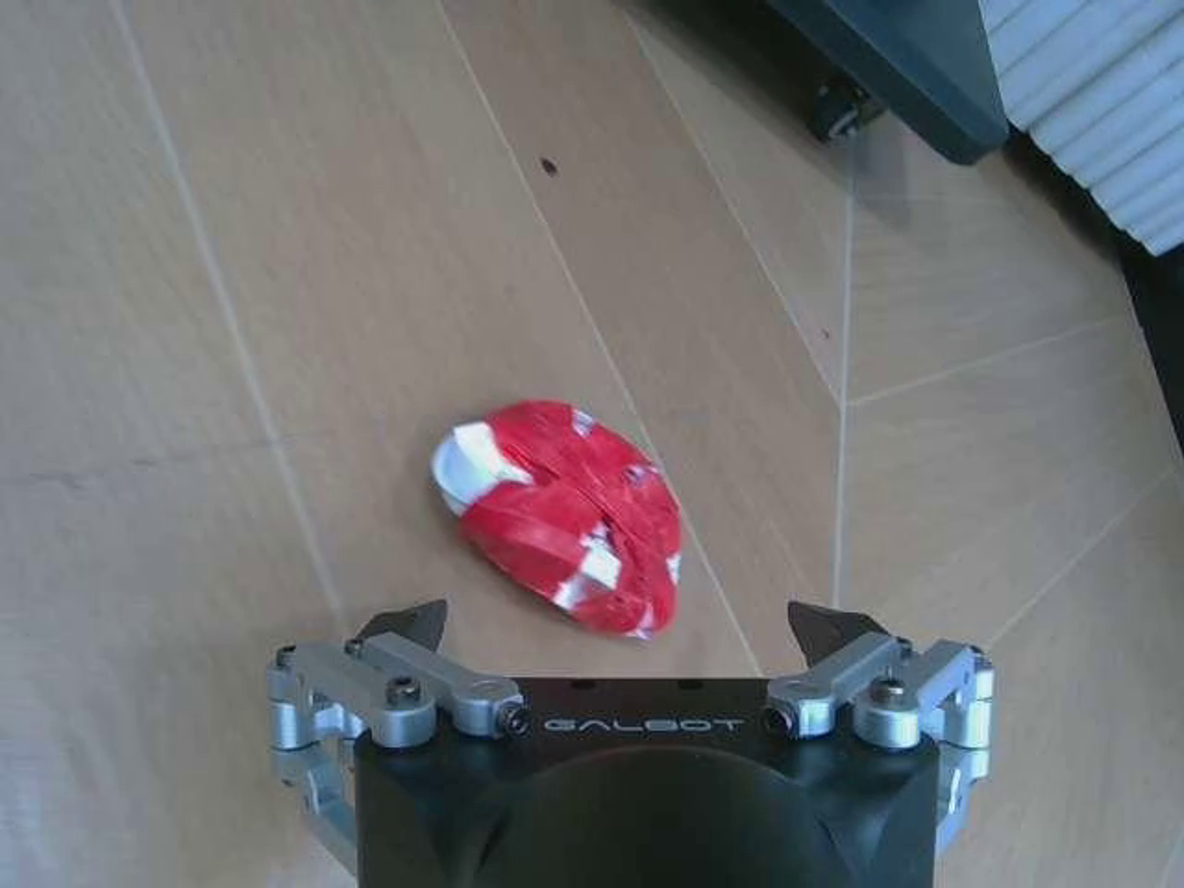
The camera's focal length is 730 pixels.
Measured from the camera, the red-and-white wrapper is 225 mm away.
The span of the red-and-white wrapper from edge to edge is 60 mm.
Taking its longest dimension, the red-and-white wrapper measures about 91 mm.
